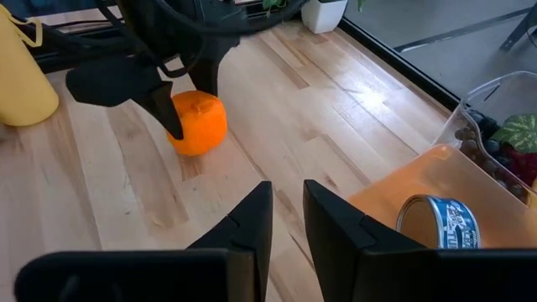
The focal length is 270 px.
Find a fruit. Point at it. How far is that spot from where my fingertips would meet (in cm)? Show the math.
Where the fingertips would meet: at (293, 194), depth ≈ 10.9 cm
Fruit: at (200, 109), depth ≈ 29.7 cm
Ahead = object depth - fingertip depth = 29.7 - 10.9 = 18.8 cm
Right of the fingertips ≈ -8.3 cm
Down from the fingertips ≈ -6.1 cm
Distance = √(ahead² + right² + down²) = √(18.8² + (-8.3)² + (-6.1)²) = 21.4 cm
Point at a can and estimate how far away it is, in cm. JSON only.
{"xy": [437, 221], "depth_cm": 23.1}
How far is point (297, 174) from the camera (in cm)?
34.7
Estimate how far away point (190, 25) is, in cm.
23.0
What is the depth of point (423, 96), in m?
0.477
